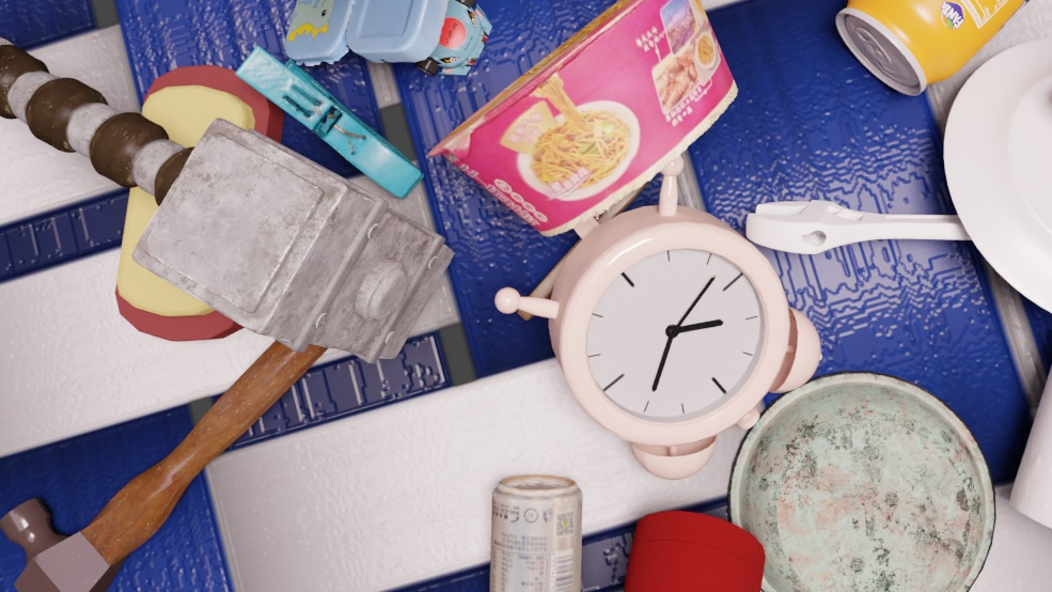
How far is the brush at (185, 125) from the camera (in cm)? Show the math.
Opposite edges: (220, 67), (178, 342)
Real size parallel to the image plane ≈ 17.3 cm
Size in the image = √((220 - 178)² + (342 - 67)²) = 278 px
Focal length ≈ 980 px
Depth = focal length · real size / size in the image = 980 · 17.3 / 278 = 61.0 cm
